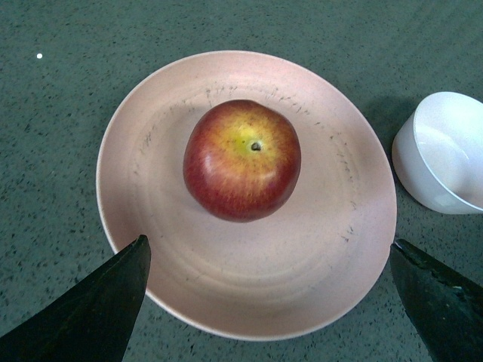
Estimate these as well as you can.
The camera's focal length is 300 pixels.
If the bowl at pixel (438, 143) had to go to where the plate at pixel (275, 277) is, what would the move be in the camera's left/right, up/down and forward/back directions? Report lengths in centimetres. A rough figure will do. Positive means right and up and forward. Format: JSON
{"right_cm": -18, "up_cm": -11, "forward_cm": -9}

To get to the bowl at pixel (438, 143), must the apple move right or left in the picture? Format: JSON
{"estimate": "right"}

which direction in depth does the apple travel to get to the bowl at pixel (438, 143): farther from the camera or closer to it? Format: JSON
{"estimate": "farther"}

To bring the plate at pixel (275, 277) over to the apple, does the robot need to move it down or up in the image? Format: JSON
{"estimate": "up"}

